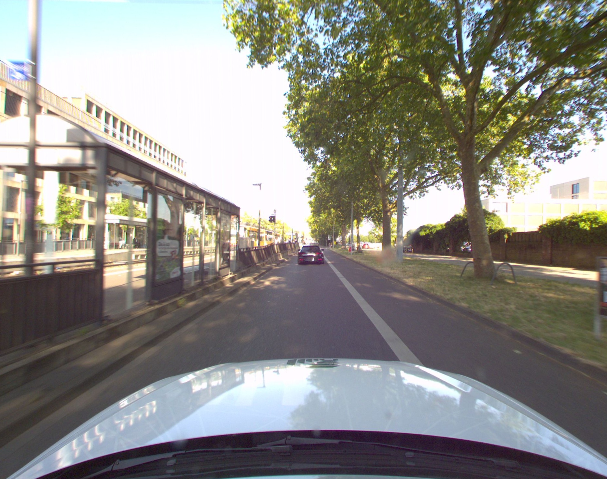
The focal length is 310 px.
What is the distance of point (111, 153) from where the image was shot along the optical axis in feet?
15.4

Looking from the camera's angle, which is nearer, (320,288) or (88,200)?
(320,288)

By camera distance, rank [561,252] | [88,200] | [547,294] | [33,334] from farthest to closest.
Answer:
[88,200] > [561,252] > [547,294] > [33,334]

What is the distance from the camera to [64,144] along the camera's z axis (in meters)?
4.53

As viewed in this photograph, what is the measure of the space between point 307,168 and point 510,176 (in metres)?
21.3

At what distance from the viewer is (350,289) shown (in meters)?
9.87

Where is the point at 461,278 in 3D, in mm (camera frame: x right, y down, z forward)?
(5779, 1427, 11356)

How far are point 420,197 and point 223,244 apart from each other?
29.8 m

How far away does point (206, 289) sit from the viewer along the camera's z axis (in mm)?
8439

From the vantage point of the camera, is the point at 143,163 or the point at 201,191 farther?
the point at 201,191

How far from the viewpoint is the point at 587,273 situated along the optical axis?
14.2m

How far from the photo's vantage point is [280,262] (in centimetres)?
2318

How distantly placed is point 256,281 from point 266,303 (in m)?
4.69

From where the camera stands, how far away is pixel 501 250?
25155 millimetres

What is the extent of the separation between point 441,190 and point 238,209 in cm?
2643

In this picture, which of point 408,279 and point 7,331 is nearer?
point 7,331

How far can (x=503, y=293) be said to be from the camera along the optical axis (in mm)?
8382

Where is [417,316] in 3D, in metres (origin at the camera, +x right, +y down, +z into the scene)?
(2.29, 1.52, 6.24)

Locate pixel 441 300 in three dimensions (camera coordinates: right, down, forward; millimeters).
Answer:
(3376, 1481, 7584)

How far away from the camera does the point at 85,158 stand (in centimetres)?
457

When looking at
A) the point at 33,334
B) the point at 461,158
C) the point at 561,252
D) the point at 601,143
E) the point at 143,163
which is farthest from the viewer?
the point at 561,252

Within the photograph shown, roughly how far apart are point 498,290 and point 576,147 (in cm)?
1297

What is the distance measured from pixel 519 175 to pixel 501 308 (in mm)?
22182
